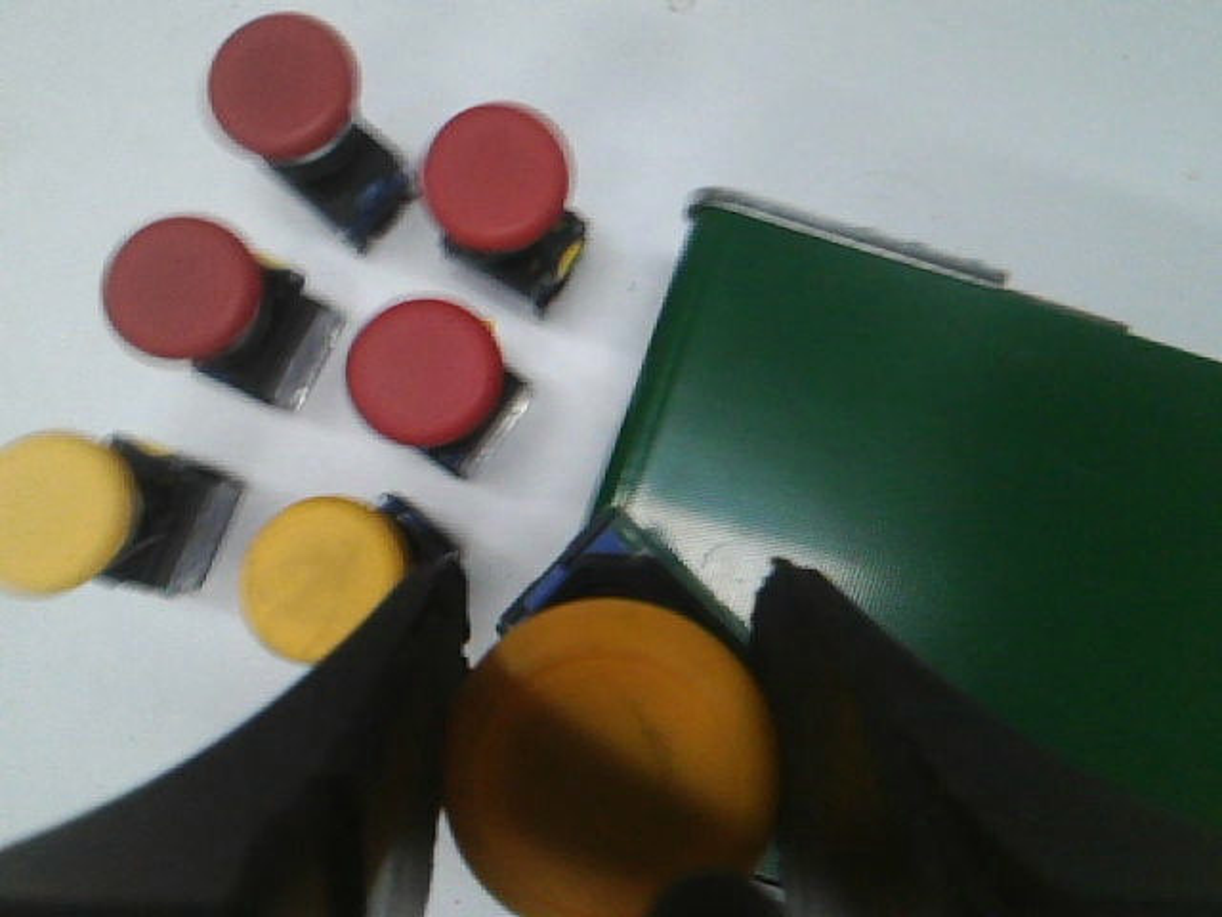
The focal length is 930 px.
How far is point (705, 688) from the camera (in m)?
0.105
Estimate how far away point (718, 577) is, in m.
0.224
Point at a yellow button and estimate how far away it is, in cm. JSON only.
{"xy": [611, 749], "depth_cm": 10.3}
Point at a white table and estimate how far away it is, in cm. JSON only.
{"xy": [993, 134], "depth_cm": 31.5}
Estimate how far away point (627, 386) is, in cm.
30.2
